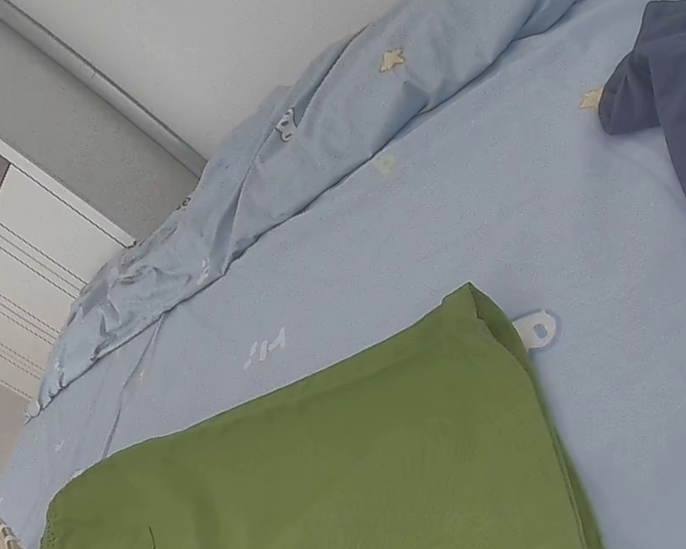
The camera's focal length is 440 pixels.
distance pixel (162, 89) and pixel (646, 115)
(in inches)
63.2 in.

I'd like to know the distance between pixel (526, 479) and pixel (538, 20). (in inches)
17.5 in.

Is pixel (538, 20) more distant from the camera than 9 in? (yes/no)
Yes.

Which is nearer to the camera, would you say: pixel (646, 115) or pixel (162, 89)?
Pixel (646, 115).

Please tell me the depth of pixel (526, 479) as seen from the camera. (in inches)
6.5 in.

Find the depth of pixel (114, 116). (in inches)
59.1 in.

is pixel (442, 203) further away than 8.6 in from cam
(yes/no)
Yes.

